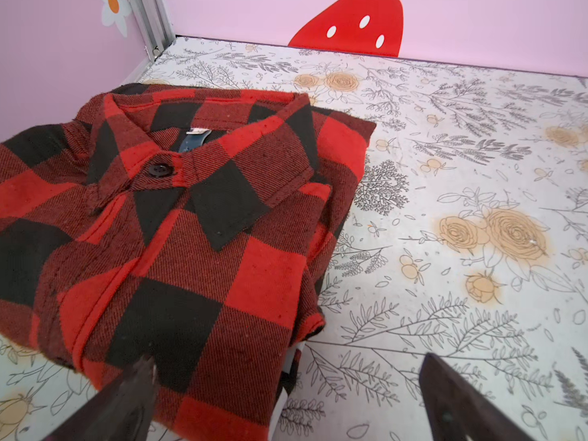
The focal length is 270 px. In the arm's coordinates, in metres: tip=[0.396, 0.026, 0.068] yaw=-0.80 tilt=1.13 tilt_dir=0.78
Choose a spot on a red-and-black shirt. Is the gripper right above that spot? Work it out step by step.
Red-and-black shirt: pixel (150, 228)
Where the gripper would land: (292, 388)
Offset right in the picture: about -0.073 m
Offset up in the picture: about 0.064 m
Picture right, in the arm's axes = (cos(yaw), sin(yaw)) = (cos(-0.80), sin(-0.80)) = (0.697, -0.717)
Picture up, in the arm's axes = (-sin(yaw), cos(yaw)) = (0.717, 0.697)
Move = offset right * picture right + offset up * picture up = -0.073 * (0.697, -0.717) + 0.064 * (0.717, 0.697) = (-0.005, 0.097) m
Target = tip + move = (0.396, 0.026) + (-0.005, 0.097) = (0.391, 0.123) m
Distance to move = sqrt((-0.005)^2 + 0.097^2) = 0.097 m
Lined up (within 0.02 m)? 0.097 >= 0.02, so no
